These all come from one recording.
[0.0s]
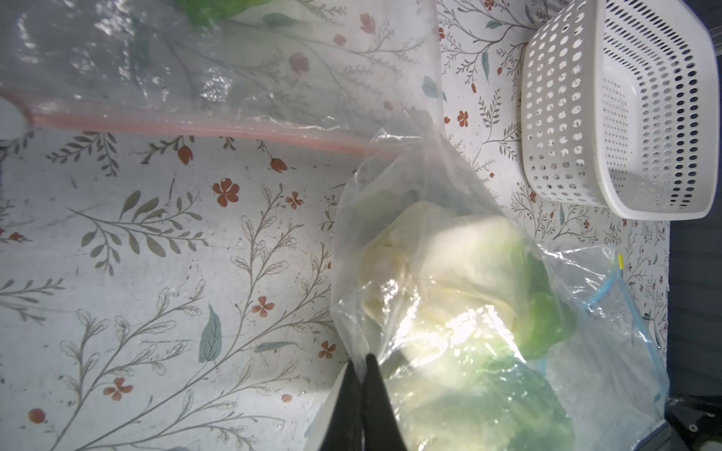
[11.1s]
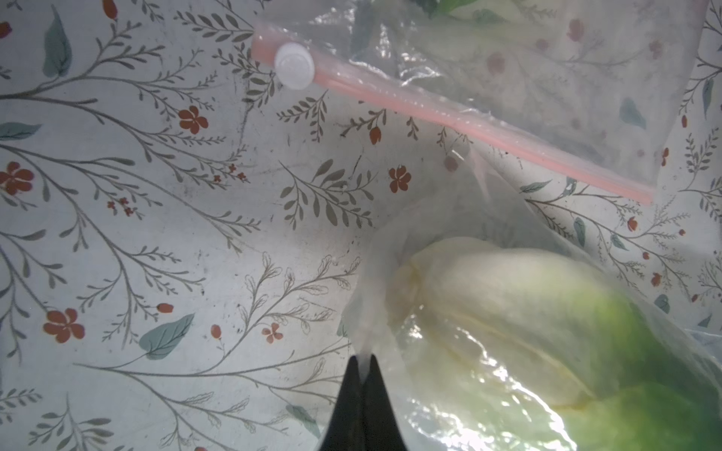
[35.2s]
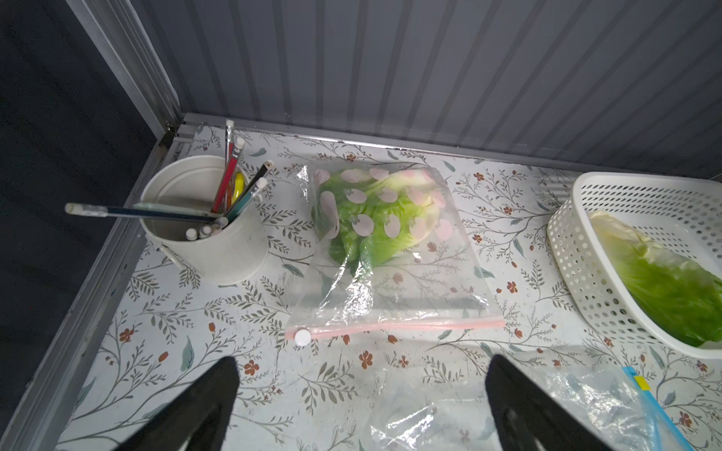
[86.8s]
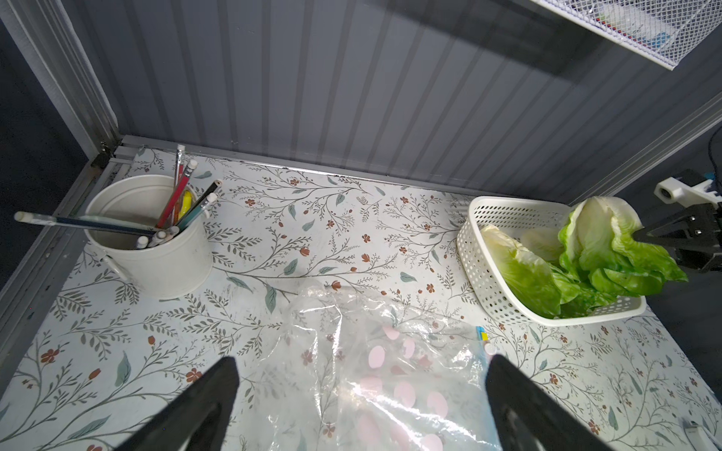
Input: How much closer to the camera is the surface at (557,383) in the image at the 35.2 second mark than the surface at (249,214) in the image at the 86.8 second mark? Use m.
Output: 0.109 meters
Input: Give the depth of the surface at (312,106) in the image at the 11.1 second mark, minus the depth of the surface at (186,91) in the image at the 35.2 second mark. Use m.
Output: -0.266 meters
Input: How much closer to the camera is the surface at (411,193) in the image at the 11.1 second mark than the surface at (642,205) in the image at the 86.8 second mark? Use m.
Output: 0.494 meters
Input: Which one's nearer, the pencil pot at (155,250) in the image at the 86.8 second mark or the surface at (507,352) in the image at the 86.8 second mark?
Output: the pencil pot at (155,250) in the image at the 86.8 second mark
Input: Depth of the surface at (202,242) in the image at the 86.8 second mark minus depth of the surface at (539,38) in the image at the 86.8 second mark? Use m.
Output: -0.119 meters
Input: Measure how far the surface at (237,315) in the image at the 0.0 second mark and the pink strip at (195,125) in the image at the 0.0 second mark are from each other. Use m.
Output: 0.121 meters
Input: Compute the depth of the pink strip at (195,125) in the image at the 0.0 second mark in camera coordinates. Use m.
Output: 0.162 meters
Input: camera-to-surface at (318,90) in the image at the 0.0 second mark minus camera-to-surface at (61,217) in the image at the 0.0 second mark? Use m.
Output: 0.060 meters
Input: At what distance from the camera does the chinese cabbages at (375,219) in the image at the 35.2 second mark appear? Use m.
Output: 0.280 meters
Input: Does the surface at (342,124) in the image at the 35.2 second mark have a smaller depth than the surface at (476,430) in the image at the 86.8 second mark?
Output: no
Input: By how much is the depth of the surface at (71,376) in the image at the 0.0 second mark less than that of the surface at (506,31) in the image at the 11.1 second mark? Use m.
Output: 0.038 meters
